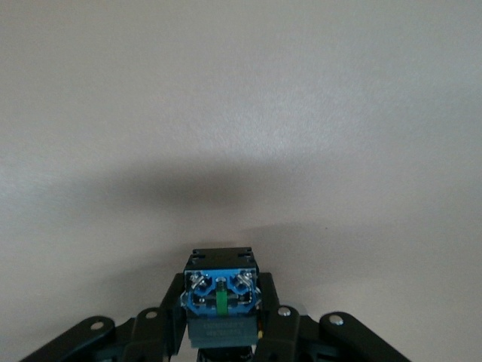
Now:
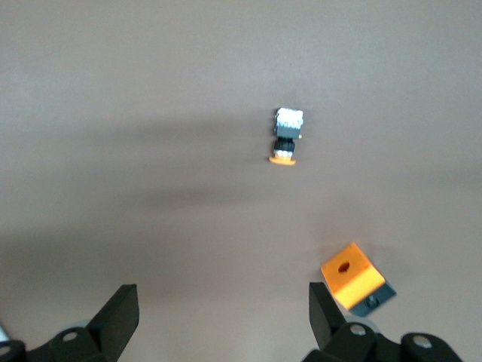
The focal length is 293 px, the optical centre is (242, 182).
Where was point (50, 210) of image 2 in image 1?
out of view
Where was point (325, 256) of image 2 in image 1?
out of view
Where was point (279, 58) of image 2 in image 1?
[150, 121]
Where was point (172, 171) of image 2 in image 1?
out of view
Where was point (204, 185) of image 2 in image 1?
out of view
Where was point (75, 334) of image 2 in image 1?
on the gripper
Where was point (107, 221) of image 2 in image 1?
out of view
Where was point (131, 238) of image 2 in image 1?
out of view
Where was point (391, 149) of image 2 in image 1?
[447, 273]
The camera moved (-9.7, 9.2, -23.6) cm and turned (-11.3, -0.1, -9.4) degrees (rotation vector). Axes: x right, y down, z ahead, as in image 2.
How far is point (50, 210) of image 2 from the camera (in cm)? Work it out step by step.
Same point in image 1: out of view, so can't triangulate
Depth ≈ 46.6 cm
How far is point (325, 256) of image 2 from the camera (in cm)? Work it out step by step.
Same point in image 1: out of view, so can't triangulate
Depth ≈ 48.6 cm
